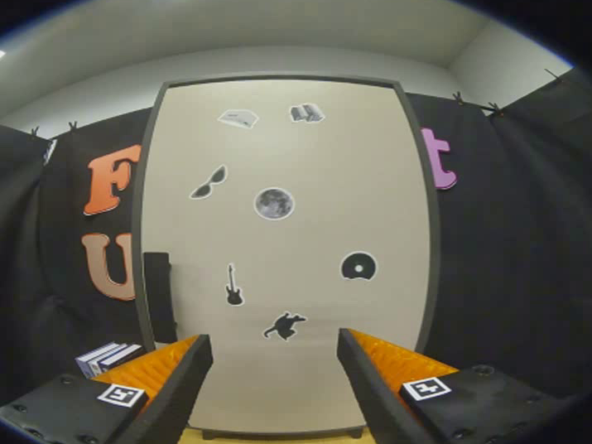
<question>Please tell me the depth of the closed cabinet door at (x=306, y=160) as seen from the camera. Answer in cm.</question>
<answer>Somewhere near 34.1 cm.</answer>
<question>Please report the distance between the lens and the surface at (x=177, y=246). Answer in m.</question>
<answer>It's 0.318 m away.</answer>
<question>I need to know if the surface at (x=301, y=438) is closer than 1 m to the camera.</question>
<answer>yes</answer>
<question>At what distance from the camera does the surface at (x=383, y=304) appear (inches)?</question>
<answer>About 12.9 in from the camera.</answer>
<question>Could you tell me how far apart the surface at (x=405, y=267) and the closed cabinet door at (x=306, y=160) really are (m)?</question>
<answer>approx 0.205 m</answer>
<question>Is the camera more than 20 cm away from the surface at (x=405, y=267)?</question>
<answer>yes</answer>
